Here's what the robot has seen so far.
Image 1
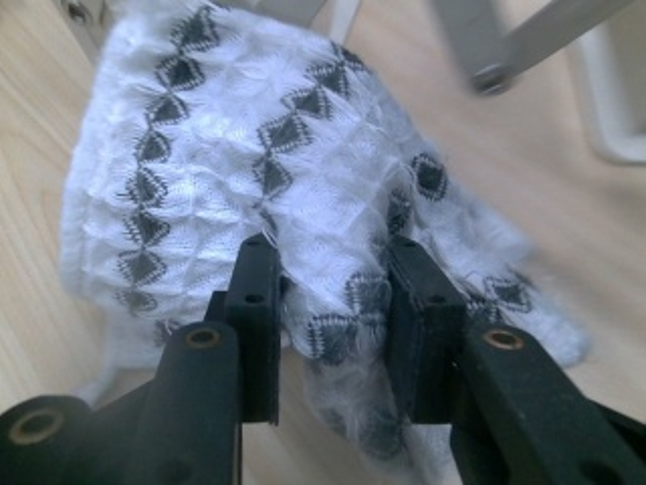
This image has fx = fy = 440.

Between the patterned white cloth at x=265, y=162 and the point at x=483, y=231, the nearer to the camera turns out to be the patterned white cloth at x=265, y=162.
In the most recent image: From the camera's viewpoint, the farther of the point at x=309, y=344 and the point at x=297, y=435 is the point at x=297, y=435.
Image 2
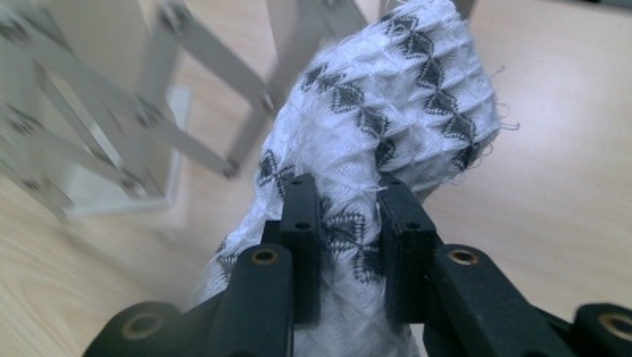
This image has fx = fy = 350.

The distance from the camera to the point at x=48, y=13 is 0.135 metres.
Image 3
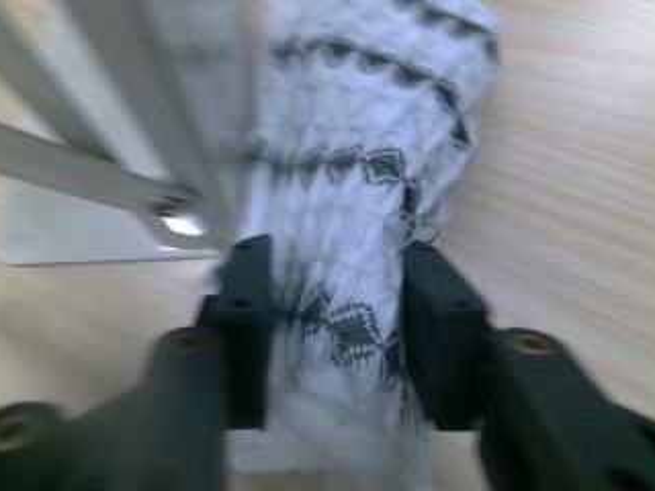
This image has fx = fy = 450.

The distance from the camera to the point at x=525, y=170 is 0.152 metres.
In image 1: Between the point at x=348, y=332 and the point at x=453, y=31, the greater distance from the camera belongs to the point at x=453, y=31.
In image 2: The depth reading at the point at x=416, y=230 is 0.073 metres.
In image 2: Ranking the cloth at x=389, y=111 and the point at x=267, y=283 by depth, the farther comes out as the cloth at x=389, y=111.
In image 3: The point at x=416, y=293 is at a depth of 0.084 metres.
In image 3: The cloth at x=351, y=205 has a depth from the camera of 0.096 metres.
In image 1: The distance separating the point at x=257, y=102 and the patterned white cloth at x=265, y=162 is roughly 0.014 metres.
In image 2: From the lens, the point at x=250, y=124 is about 0.190 metres away.
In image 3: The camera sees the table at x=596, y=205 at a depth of 0.148 metres.
